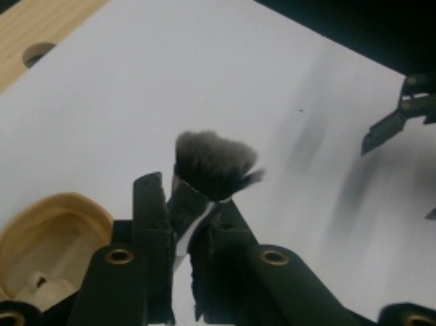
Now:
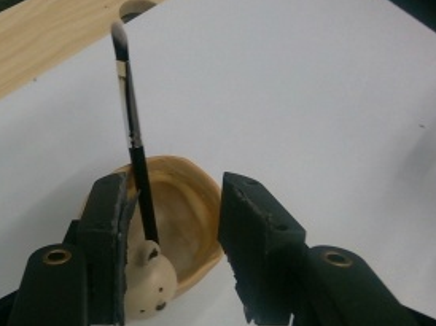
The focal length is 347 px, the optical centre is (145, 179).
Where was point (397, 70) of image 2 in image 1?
[275, 66]
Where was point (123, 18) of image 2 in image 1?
[27, 63]
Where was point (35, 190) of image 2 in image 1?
out of view
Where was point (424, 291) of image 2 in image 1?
[318, 253]
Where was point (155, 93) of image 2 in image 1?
[63, 129]
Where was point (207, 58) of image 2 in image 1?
[106, 88]
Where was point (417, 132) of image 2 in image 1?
[299, 118]
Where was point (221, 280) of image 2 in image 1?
hidden
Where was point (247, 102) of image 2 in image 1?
[147, 121]
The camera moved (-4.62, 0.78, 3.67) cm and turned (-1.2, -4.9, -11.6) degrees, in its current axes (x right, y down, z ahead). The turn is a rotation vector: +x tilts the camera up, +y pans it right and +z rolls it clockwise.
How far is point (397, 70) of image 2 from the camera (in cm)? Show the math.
Match in image 1: (275, 66)
Lens distortion: small
Without the rotation = (275, 66) rotated by (1.2, 4.9, 11.6) degrees = (333, 86)
Disparity in x = 333 - 397 = -64 px
Pixels from centre = 333 - 145 = 188 px
Depth = (focal length · move right - pixels from centre · move ahead) / disparity = (347 · (-4.62) - 188 · 3.67) / (-64) = (-1603.14 - 689.96) / (-64) = -2293.1 / (-64) = 35.8 cm
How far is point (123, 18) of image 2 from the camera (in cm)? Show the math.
Match in image 1: (27, 63)
Lens distortion: small
Without the rotation = (27, 63) rotated by (1.2, 4.9, 11.6) degrees = (84, 39)
Disparity in x = 84 - 123 = -39 px
Pixels from centre = 84 - 145 = -61 px
Depth = (focal length · move right - pixels from centre · move ahead) / disparity = (347 · (-4.62) - (-61) · 3.67) / (-39) = (-1603.14 - (-223.87)) / (-39) = -1379.27 / (-39) = 35.4 cm
